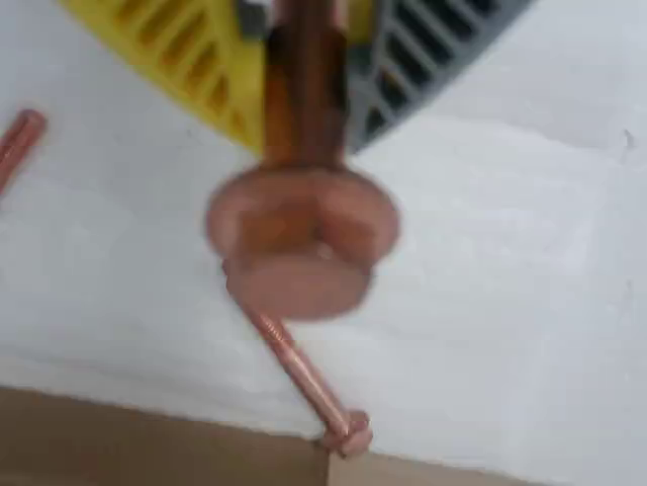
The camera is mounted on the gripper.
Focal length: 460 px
From where the picture was taken, the spot at pixel <642, 389> is about 18.8 cm away.
